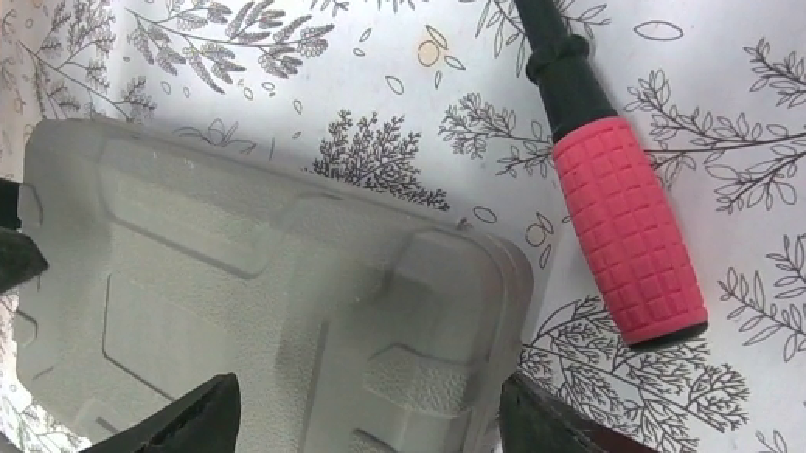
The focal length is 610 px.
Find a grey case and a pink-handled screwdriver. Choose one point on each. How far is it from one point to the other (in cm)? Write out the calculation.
Grey case: pixel (362, 318), depth ≈ 15.1 cm
Pink-handled screwdriver: pixel (625, 225), depth ≈ 13.8 cm
Difference in the image plane ≈ 6.4 cm
Depth difference = 15.1 - 13.8 = 1.3 cm
Total distance = sqrt(difference in the image plane^2 + depth difference^2) = sqrt(6.4^2 + 1.3^2) = 6.5 cm
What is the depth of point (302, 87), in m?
0.210
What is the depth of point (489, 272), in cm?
14.0
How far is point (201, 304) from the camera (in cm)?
18.2
